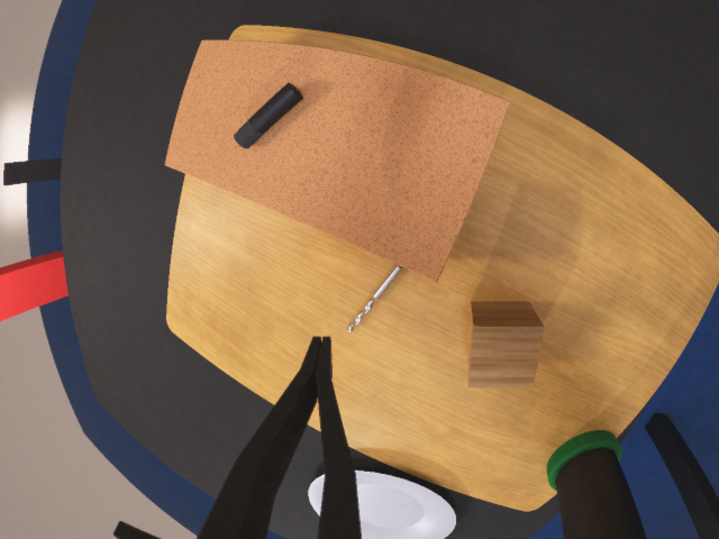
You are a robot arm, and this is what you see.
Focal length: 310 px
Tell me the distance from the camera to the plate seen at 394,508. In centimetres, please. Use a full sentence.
The estimated depth of the plate seen at 394,508 from the camera is 32.3 cm.
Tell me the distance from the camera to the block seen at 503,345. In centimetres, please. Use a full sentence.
The estimated depth of the block seen at 503,345 from the camera is 18.9 cm.
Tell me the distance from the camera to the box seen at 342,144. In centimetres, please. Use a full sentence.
The estimated depth of the box seen at 342,144 from the camera is 17.0 cm.
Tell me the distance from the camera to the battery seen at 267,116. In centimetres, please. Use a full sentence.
The estimated depth of the battery seen at 267,116 from the camera is 16.5 cm.
